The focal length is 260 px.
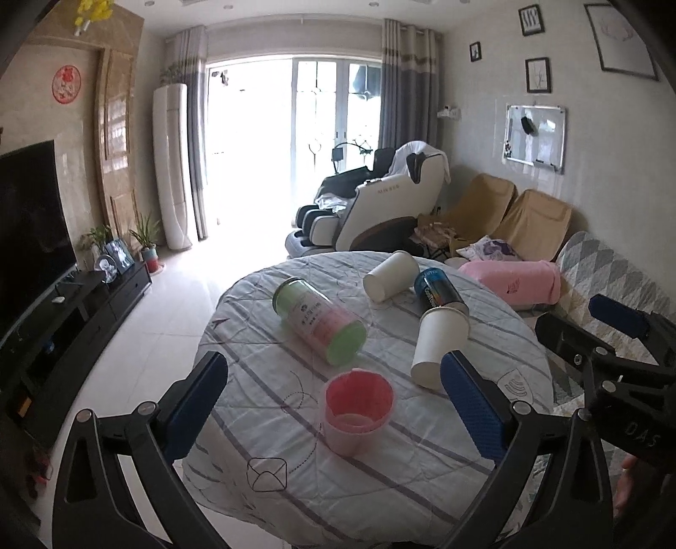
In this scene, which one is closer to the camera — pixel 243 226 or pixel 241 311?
pixel 241 311

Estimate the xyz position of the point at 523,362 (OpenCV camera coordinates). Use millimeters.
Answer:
(289, 128, 301)

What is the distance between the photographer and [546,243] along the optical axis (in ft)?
3.646

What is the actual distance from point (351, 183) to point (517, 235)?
1.458 m

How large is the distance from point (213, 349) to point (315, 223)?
161.3 cm

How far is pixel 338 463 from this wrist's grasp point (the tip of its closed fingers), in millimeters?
158

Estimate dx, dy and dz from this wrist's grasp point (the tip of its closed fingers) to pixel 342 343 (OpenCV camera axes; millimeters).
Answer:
(12, 43, 173)

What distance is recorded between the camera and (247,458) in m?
0.200

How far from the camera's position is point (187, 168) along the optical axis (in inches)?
85.62

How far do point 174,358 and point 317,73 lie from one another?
3015 mm

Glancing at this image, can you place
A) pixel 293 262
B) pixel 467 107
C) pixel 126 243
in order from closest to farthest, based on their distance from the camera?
pixel 293 262 → pixel 126 243 → pixel 467 107

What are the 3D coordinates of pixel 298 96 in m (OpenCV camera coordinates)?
(-0.385, -2.039, 2.382)

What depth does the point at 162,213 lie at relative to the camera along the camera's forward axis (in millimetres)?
2192

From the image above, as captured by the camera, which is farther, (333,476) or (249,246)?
(249,246)

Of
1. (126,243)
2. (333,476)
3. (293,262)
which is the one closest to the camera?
(333,476)

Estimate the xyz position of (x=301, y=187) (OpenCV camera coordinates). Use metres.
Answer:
(-0.355, -1.051, 2.890)

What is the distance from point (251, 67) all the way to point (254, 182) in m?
1.510

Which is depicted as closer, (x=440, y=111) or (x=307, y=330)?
(x=307, y=330)

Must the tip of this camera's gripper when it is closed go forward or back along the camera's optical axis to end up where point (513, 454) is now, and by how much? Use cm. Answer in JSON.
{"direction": "back", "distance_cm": 8.8}

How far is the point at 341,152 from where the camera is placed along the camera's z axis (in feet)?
7.114

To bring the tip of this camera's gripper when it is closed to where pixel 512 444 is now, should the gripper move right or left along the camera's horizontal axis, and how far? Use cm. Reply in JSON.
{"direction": "right", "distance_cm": 4.8}

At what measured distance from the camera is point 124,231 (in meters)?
1.652

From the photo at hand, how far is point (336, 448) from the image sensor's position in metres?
0.204

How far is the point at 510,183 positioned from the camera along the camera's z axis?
150.1cm

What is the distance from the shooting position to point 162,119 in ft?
5.657

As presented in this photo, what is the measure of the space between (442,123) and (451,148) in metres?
0.391

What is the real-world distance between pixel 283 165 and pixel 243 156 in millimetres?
512
